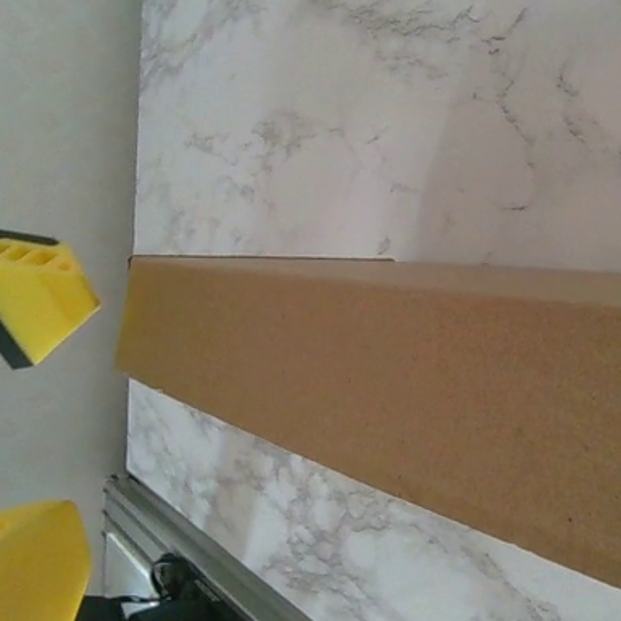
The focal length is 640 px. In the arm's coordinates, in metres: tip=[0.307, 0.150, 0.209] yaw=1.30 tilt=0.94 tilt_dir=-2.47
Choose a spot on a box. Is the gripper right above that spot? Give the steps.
Box: pixel (525, 399)
Going straight down, the gripper lands at: (546, 494)
Gap right in the picture ≈ -0.006 m
Gap up in the picture ≈ 0.017 m
Picture right, in the arm's axes = (cos(yaw), sin(yaw)) = (cos(1.30), sin(1.30)) = (0.267, 0.964)
Picture up, in the arm's axes = (-sin(yaw), cos(yaw)) = (-0.964, 0.267)
Move = gap right · picture right + gap up · picture up = -0.006 · (0.267, 0.964) + 0.017 · (-0.964, 0.267) = (-0.018, -0.001) m
Goal = tip + move = (0.307, 0.150) + (-0.018, -0.001) = (0.289, 0.149) m
Distance to move = √((-0.018)² + (-0.001)²) = 0.018 m
Lined up (within 0.02 m)? 0.018 < 0.02, so yes
